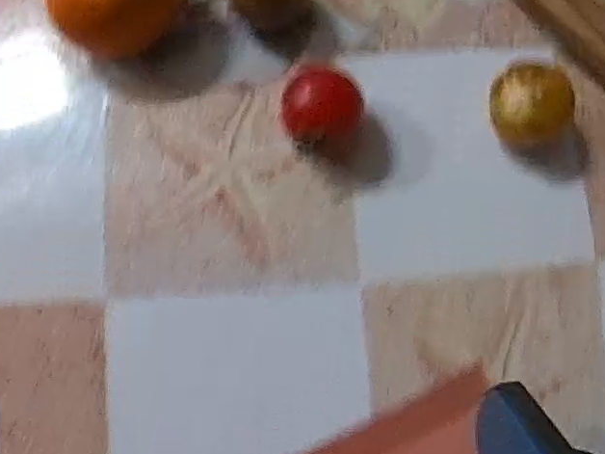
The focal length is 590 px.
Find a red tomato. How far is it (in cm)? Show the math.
Position in the image: (321, 103)
Edges: (281, 105), (363, 105)
Span in the image = 363 - 281 = 82 px
Actual span ≈ 2.0 cm
Distance from the camera = focal length × actual span / span in the image = 590 × 2.0 / 82 = 14.4 cm
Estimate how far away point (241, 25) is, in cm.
16.7
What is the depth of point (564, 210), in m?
0.142
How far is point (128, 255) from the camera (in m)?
0.155
